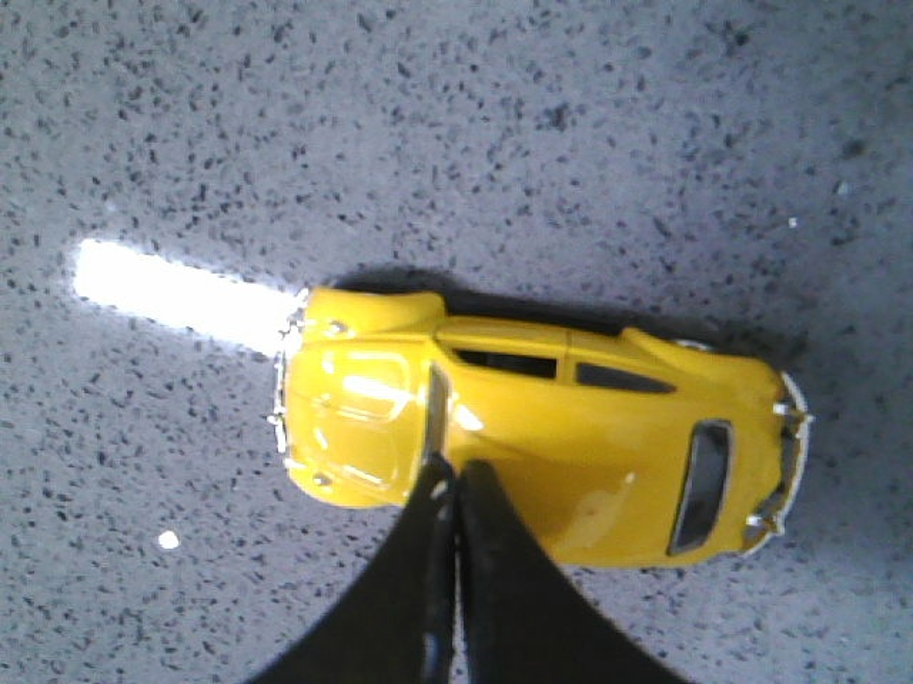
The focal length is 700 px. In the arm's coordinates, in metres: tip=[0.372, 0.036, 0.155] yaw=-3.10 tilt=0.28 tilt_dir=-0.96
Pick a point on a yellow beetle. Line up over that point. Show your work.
Yellow beetle: at (542, 443)
Going straight down, the gripper lands at: (494, 434)
Offset right in the image ≈ 0.012 m
Offset up in the image ≈ 0.010 m
Image right, in the arm's axes = (cos(yaw), sin(yaw)) = (cos(-3.10), sin(-3.10)) = (-0.999, -0.042)
Image up, in the arm's axes = (-sin(yaw), cos(yaw)) = (0.042, -0.999)
Move = offset right * image right + offset up * image up = 0.012 * (-0.999, -0.042) + 0.010 * (0.042, -0.999) = (-0.012, -0.010) m
Target = tip + move = (0.372, 0.036) + (-0.012, -0.010) = (0.360, 0.026) m
Length of the move = sqrt((-0.012)^2 + (-0.010)^2) = 0.016 m
Lined up to begin with (within 0.02 m)? 0.016 < 0.02, so yes
